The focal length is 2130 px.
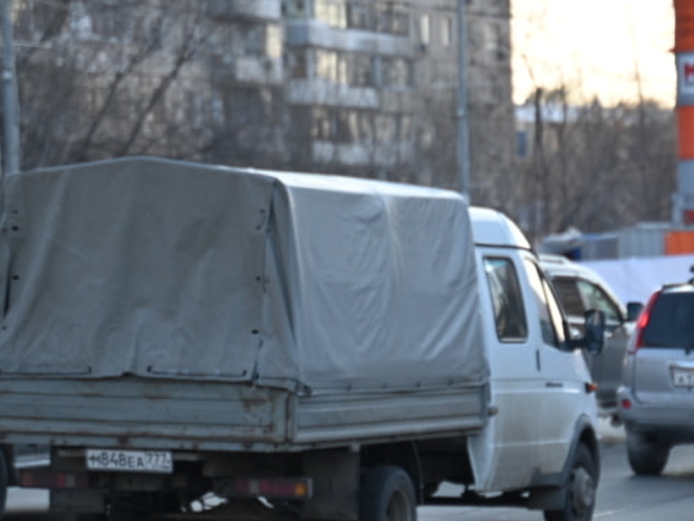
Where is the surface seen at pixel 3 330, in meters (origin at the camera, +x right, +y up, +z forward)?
(-2.12, -0.44, 13.47)

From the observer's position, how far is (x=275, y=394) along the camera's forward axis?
12363 millimetres

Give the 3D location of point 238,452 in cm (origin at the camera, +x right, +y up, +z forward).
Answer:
(-64, -115, 1276)

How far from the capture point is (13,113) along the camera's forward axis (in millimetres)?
39464

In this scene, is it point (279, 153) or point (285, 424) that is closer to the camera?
point (285, 424)

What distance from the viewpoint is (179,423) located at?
41.2 feet

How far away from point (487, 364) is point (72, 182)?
9.96 ft

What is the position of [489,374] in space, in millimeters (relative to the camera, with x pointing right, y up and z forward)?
(961, -775, 14381)

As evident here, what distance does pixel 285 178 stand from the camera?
1322cm

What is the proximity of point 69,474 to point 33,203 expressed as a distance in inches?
72.7

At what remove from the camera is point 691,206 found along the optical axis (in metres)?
62.0

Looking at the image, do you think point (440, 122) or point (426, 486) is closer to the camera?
point (426, 486)

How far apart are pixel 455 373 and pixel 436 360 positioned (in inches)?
8.5

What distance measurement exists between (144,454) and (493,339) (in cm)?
307

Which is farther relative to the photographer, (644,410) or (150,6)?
(150,6)

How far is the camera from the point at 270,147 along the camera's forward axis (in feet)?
200

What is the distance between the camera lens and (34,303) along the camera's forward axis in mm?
13381

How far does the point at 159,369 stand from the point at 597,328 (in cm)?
429

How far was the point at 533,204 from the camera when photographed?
77.8 meters

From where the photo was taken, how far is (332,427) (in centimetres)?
1262

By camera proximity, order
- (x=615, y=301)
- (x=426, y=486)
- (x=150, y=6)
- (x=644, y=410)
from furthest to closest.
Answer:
(x=150, y=6), (x=615, y=301), (x=644, y=410), (x=426, y=486)

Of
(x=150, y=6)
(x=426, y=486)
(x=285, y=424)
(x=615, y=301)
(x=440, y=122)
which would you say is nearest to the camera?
(x=285, y=424)

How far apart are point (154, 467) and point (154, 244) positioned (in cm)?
143
